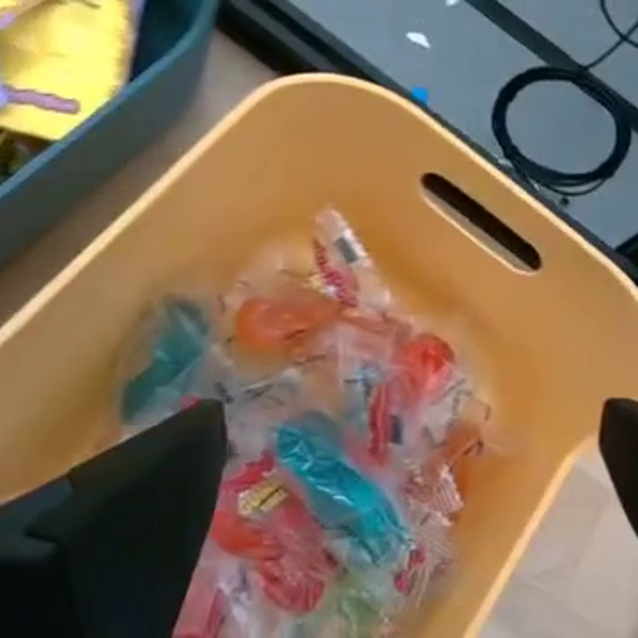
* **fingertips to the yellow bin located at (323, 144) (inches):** 4.1
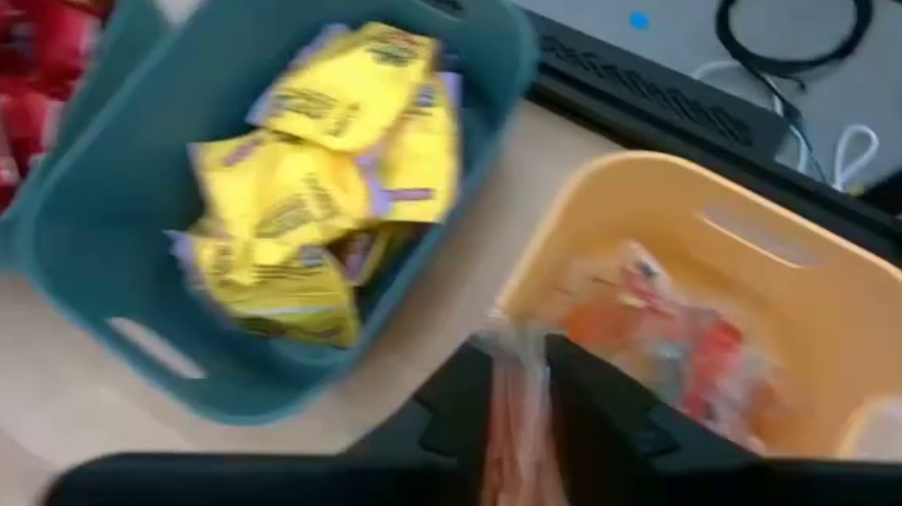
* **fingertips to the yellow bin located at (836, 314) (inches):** 6.2
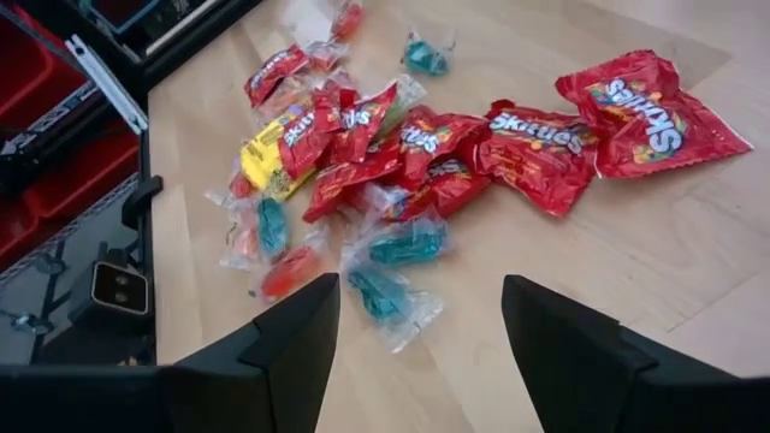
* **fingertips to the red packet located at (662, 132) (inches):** 6.8
